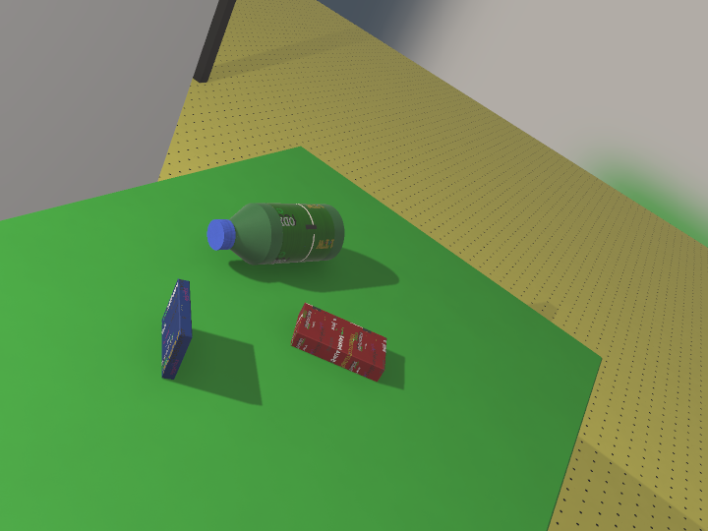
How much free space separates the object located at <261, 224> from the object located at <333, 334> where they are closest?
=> 0.06 metres.
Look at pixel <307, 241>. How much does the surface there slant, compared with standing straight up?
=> 22 deg.
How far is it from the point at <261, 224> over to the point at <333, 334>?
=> 0.13 metres.
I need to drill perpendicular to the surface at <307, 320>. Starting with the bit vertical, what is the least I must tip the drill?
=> 1 deg.
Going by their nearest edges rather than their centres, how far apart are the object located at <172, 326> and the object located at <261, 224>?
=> 0.10 metres.
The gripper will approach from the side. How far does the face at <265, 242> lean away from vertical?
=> 17 deg.
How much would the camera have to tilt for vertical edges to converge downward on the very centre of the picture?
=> 61 deg.
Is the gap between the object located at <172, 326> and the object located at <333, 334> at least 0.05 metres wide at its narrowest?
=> Yes.
